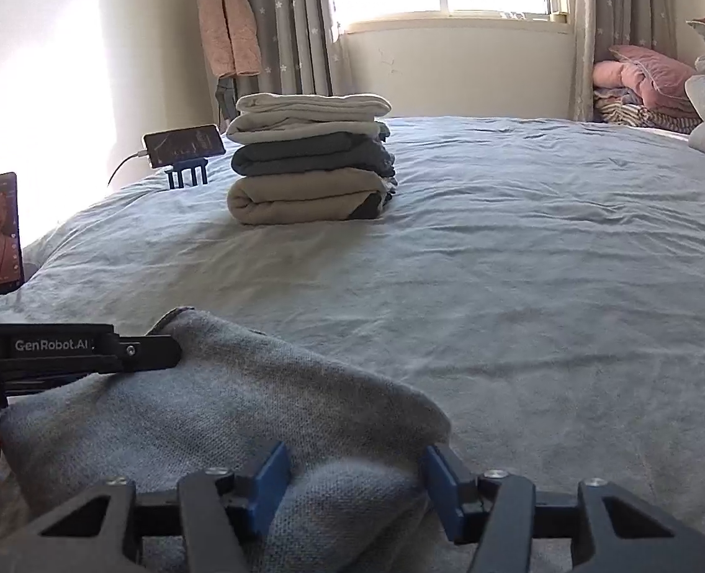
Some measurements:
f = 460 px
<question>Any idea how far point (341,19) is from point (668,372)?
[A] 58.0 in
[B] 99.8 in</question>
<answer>B</answer>
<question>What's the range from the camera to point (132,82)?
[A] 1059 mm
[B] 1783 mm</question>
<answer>B</answer>
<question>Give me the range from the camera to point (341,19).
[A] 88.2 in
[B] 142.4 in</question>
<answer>A</answer>
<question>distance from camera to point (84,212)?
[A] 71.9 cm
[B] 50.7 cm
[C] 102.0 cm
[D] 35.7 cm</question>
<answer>A</answer>
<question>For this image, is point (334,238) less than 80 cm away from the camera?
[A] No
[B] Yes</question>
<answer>B</answer>
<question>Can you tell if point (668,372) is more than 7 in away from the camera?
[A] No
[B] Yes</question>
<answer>B</answer>
